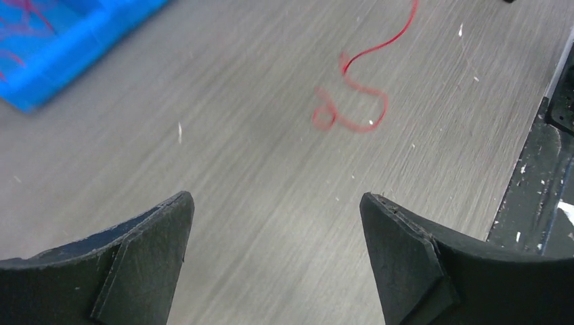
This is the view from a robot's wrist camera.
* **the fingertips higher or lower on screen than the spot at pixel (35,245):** Higher
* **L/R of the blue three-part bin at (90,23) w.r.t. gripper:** Left
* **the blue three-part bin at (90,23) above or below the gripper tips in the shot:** Above
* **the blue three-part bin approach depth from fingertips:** 247 mm
